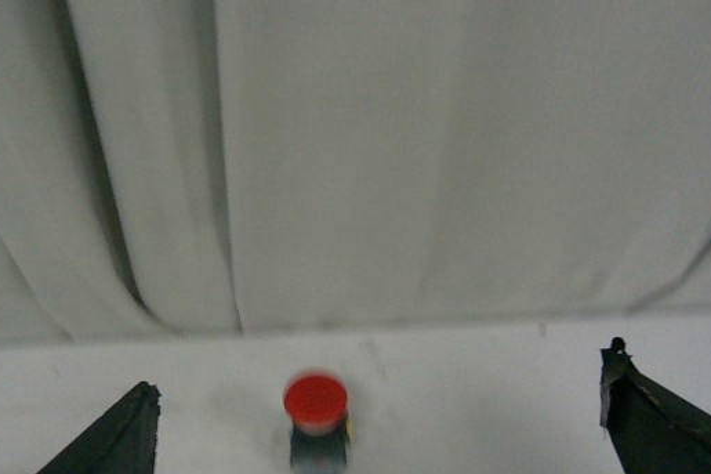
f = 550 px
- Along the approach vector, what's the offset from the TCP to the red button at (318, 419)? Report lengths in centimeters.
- I'd say 14.8 cm.
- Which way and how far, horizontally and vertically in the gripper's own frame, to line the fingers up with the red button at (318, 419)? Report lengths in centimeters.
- The gripper should go 0.5 cm to the left and 16.3 cm down.
